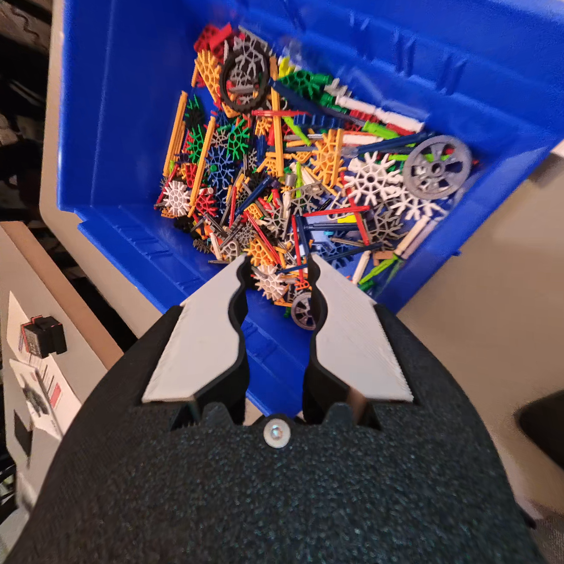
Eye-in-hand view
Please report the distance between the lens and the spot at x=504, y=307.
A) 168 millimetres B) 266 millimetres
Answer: A) 168 millimetres
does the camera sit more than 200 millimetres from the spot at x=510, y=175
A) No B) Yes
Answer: A) No
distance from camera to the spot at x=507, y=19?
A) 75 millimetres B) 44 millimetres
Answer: A) 75 millimetres
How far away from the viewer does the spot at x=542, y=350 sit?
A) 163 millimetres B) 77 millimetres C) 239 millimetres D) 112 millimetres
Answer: A) 163 millimetres
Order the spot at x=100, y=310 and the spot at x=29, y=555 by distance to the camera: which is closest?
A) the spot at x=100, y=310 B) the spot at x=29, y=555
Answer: B) the spot at x=29, y=555
